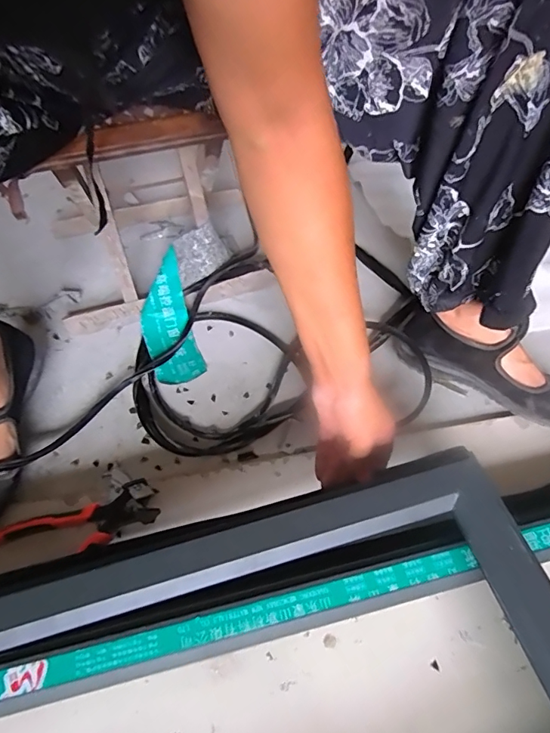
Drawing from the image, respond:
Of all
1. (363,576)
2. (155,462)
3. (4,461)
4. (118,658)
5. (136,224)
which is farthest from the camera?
(136,224)

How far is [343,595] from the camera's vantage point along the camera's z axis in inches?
15.88

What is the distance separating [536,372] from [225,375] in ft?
1.27

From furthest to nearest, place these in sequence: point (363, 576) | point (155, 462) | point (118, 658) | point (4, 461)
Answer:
point (155, 462) → point (4, 461) → point (363, 576) → point (118, 658)

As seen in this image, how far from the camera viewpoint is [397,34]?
0.33 meters

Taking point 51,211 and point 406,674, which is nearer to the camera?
point 406,674

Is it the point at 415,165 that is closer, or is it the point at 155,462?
the point at 415,165

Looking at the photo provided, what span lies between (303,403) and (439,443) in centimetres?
17.5

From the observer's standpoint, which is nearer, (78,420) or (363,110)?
(363,110)

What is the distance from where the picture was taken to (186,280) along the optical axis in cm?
64.9

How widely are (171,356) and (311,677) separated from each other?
0.40 m

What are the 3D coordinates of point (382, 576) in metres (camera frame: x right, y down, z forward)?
(0.097, 0.189, 0.413)

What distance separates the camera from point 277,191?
343 millimetres

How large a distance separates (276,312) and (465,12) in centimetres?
41.9

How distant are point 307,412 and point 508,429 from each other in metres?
0.25

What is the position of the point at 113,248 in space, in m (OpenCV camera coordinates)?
(-0.219, -0.160, 0.625)

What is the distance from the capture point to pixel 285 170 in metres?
0.33

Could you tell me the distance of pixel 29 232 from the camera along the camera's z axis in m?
0.79

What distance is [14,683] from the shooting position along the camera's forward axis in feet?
1.20

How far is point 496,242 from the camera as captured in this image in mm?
454

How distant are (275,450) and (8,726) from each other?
35.2 cm

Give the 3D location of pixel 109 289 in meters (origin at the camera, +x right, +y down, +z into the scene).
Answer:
(-0.250, -0.116, 0.697)

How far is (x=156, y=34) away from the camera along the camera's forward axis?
392mm
